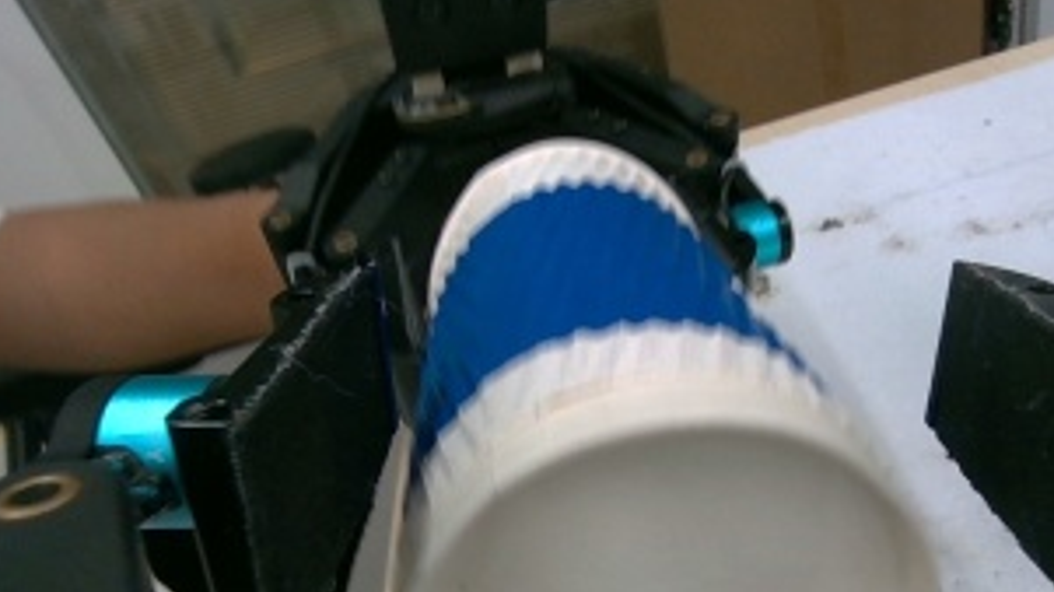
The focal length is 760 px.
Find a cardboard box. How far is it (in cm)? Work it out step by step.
Pixel: (807, 15)
Edge pixels: (663, 28), (982, 28)
Span in pixels = 982 - 663 = 319 px
Real span ≈ 80.4 cm
Distance = focal length * real span / span in pixels = 760 * 80.4 / 319 = 191.5 cm
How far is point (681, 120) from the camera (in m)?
0.193
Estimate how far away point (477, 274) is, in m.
0.118
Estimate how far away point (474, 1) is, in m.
0.195
